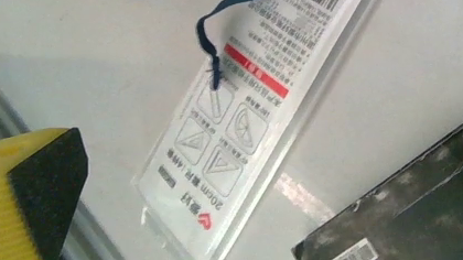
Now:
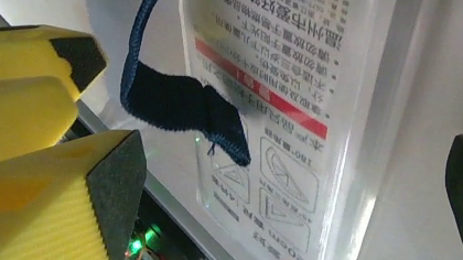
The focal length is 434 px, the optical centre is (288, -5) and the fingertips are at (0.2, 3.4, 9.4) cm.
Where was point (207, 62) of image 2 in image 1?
[227, 58]
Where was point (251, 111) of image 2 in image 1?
[243, 86]
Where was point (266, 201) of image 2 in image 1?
[215, 156]
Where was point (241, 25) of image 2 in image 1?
[264, 37]
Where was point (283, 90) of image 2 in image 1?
[272, 71]
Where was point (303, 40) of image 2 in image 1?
[296, 44]
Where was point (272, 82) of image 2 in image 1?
[268, 66]
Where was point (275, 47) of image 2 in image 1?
[278, 48]
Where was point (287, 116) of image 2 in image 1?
[267, 86]
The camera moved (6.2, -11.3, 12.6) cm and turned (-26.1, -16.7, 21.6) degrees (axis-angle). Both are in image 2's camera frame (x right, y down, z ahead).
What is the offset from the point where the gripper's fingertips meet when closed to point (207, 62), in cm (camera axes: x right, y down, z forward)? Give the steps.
Match in image 1: (227, 58)
Lens distortion: small
Corrected for the turn = (227, 58) rotated by (26.1, 16.7, -21.6) degrees = (343, -147)
Parallax in y = -147 − 62 = -209 px
Pixels from centre = -147 − (-5) = -142 px
Depth = (focal length × move down − pixels from centre × move ahead) ÷ parallax = (434 × (-11.3) − (-142) × 12.6) ÷ (-209) = (-4904.2 − (-1789.2)) ÷ (-209) = -3115 ÷ (-209) = 14.9 cm
Right of the camera = (x − centre x) × depth ÷ focal length = (207 − 288) × 14.9 ÷ 434 = -2.8 cm
Down from the camera = (y − centre y) × depth ÷ focal length = (62 − (-5)) × 14.9 ÷ 434 = 2.3 cm
From the fingertips = (right, down, depth) − fingertips = (-2.8, 2.3, 14.9) − (0.2, 3.4, 9.4) = (-3.0, -1.1, 5.5) cm
Would the fingertips close on that exact spot? no
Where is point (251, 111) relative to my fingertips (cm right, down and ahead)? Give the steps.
Match in image 1: (243, 86)
Lens distortion: small
Corrected for the turn = (243, 86) rotated by (26.1, 16.7, -21.6) degrees = (369, -126)
Parallax in y = -126 − 111 = -237 px
Pixels from centre = -126 − (-5) = -121 px
Depth = (focal length × move down − pixels from centre × move ahead) ÷ parallax = (434 × (-11.3) − (-121) × 12.6) ÷ (-237) = (-4904.2 − (-1524.6)) ÷ (-237) = -3379.6 ÷ (-237) = 14.3 cm
Right of the camera = (x − centre x) × depth ÷ focal length = (251 − 288) × 14.3 ÷ 434 = -1.2 cm
Down from the camera = (y − centre y) × depth ÷ focal length = (111 − (-5)) × 14.3 ÷ 434 = 3.8 cm
From the fingertips = (right, down, depth) − fingertips = (-1.2, 3.8, 14.3) − (0.2, 3.4, 9.4) = (-1.4, 0.4, 4.9) cm
Would the fingertips close on that exact spot? no
